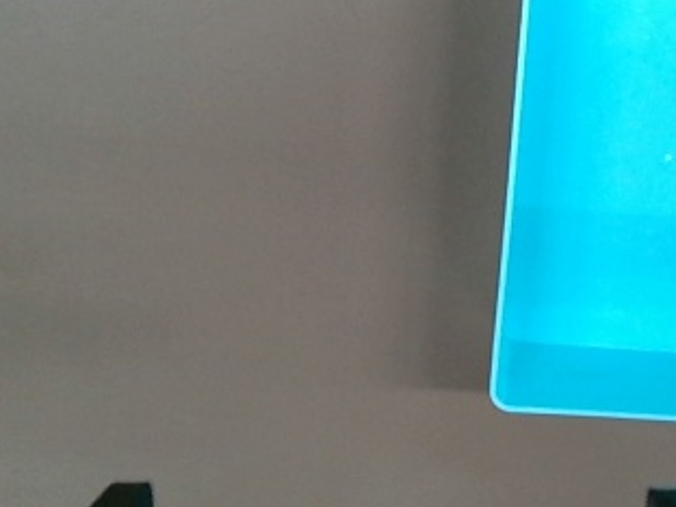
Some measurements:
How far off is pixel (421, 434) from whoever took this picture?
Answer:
About 26.6 inches.
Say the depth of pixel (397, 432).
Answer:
About 26.7 inches.
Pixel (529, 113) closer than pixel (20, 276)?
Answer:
Yep.
